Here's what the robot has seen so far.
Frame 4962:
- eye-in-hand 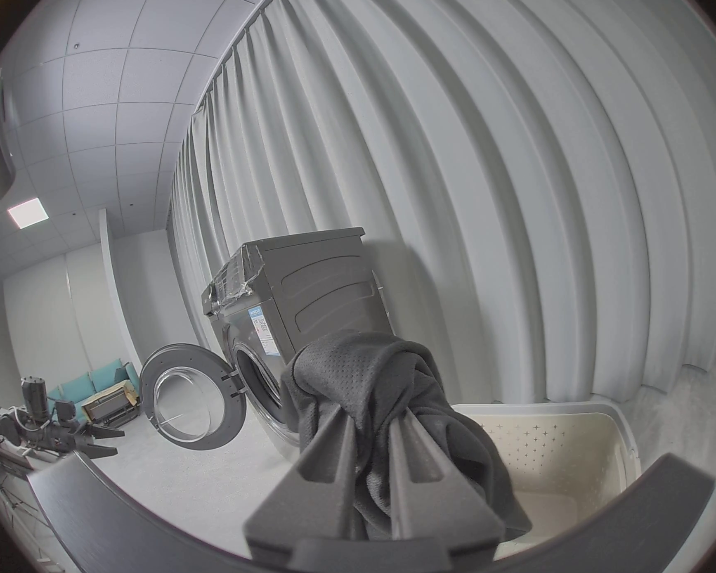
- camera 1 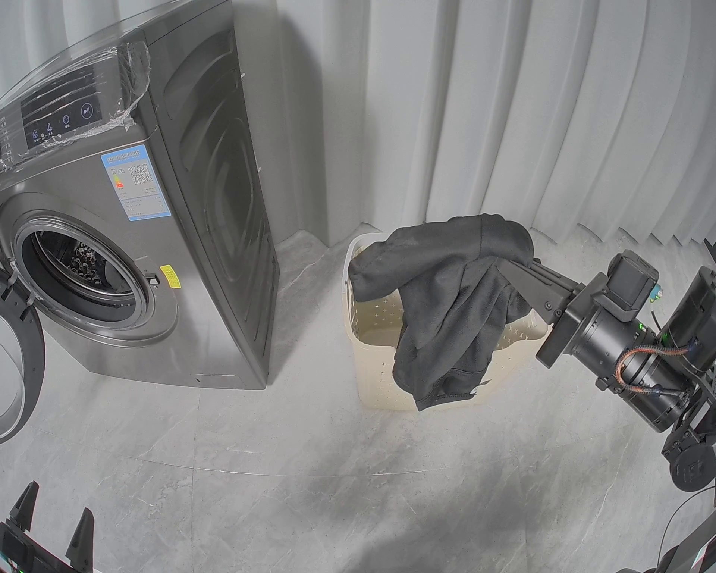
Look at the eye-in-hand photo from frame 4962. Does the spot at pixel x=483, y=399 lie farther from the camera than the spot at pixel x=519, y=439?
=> Yes.
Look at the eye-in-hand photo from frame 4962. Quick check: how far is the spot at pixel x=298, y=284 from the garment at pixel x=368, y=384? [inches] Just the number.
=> 17
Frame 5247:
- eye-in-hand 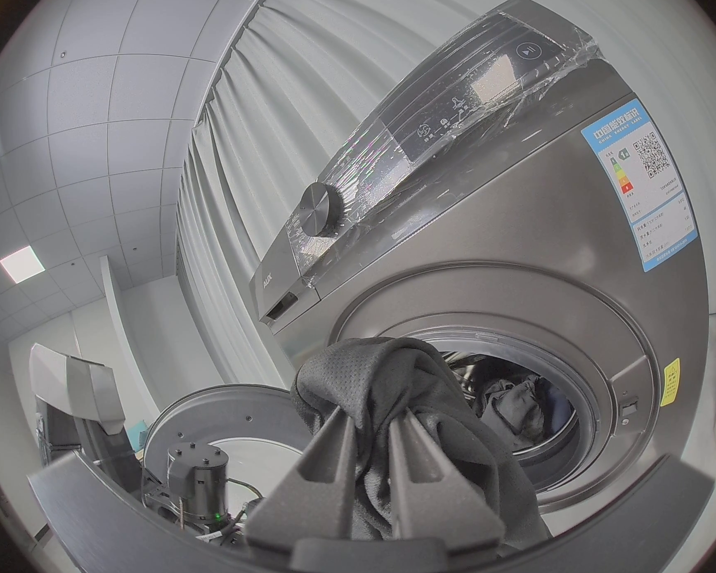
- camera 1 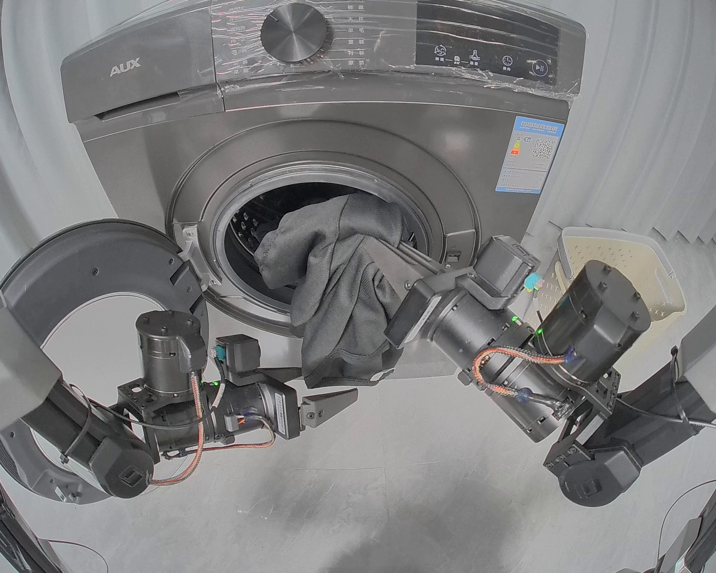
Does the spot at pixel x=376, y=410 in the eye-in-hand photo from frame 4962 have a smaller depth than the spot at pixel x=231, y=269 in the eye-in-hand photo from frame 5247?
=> Yes.
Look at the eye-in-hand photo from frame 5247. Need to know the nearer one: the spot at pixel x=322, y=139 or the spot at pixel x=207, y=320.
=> spot at pixel x=322, y=139
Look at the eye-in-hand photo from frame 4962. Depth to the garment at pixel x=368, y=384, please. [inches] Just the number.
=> 3
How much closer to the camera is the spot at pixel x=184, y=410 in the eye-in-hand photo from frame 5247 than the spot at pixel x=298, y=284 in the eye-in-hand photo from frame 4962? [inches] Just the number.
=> 9
